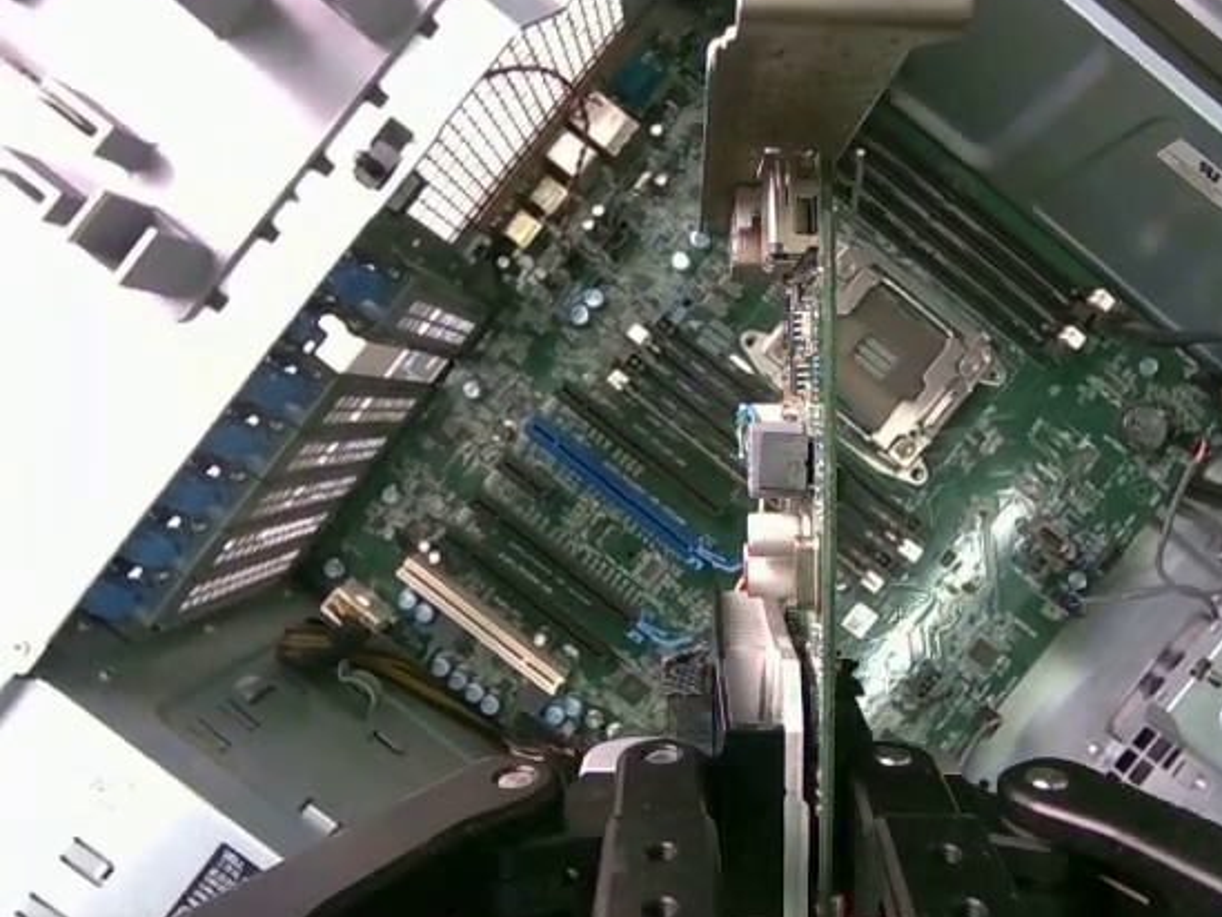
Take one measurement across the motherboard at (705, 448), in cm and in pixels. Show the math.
True size ≈ 31.0 cm
Edge pixels: (492, 722), (927, 164)
Size in the image = √((927 − 492)² + (722 − 164)²) = 708 px
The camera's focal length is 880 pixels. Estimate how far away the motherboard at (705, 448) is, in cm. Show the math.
Depth = focal length × true size ÷ size in the image = 880 × 31.0 ÷ 708 = 38.5 cm
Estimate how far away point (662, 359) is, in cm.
38.0
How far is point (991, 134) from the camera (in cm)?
35.6
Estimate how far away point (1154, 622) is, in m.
0.404
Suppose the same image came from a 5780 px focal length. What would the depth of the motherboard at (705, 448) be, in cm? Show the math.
Depth = focal length × true size ÷ size in the image = 5780 × 31.0 ÷ 708 = 253.1 cm
